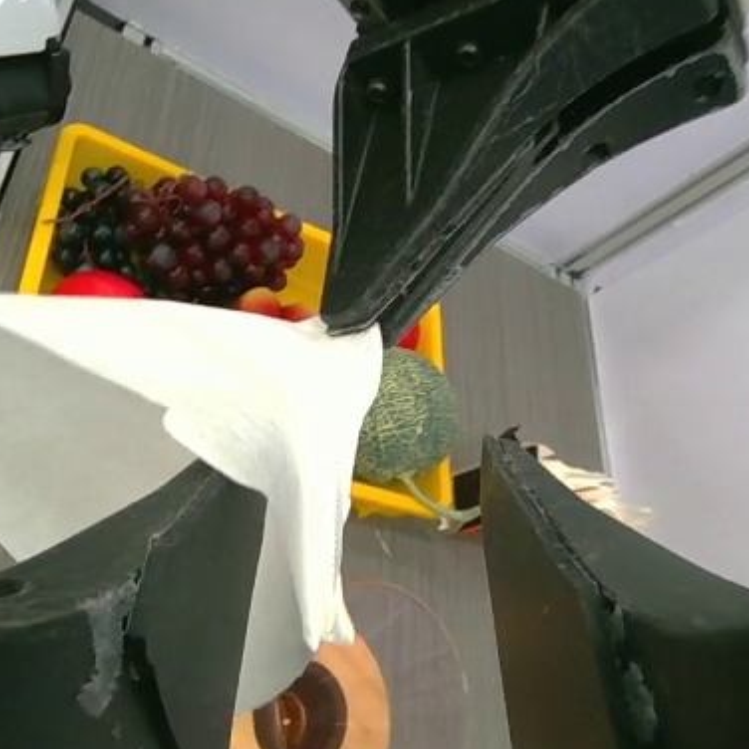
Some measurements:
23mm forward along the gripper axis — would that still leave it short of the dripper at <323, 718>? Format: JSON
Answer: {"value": true}
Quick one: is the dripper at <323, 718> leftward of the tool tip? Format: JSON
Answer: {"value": true}
